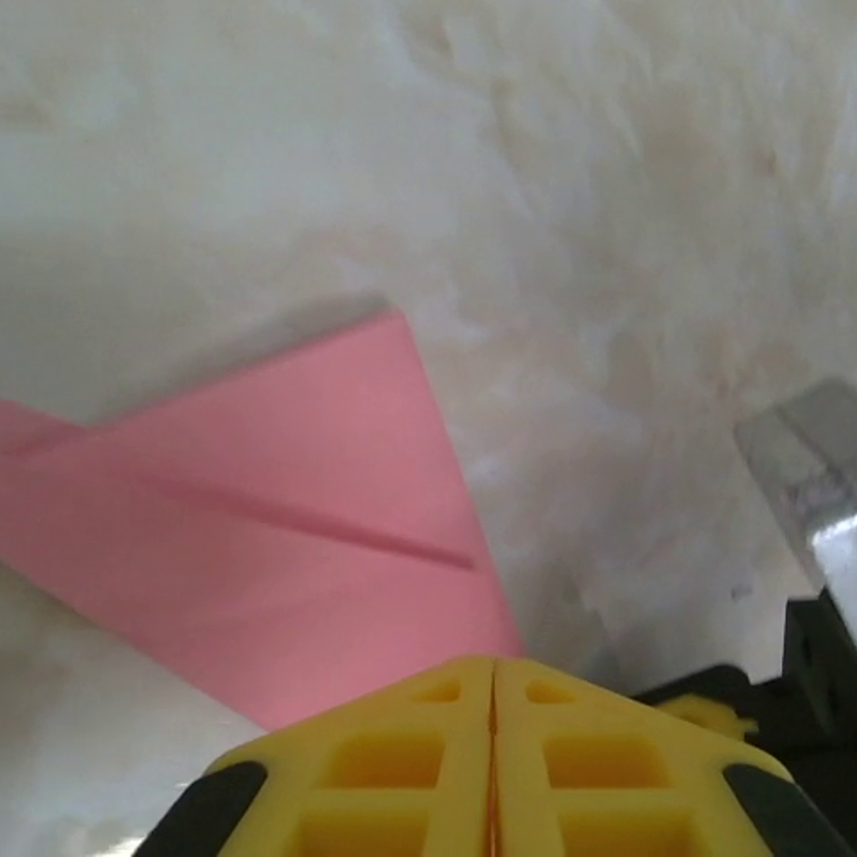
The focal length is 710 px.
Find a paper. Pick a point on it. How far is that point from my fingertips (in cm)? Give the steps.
Where the fingertips would meet: pixel (496, 690), depth ≈ 9.4 cm
Paper: pixel (270, 527), depth ≈ 12.5 cm
Forward = object depth − fingertip depth = 12.5 − 9.4 = 3.1 cm
Right of the fingertips ≈ -4.0 cm
Down from the fingertips ≈ -1.8 cm
Straight-line distance = √(forward² + right² + down²) = √(3.1² + (-4.0)² + (-1.8)²) = 5.4 cm
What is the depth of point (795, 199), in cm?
26.6
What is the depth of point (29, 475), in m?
0.101
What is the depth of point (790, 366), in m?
0.259
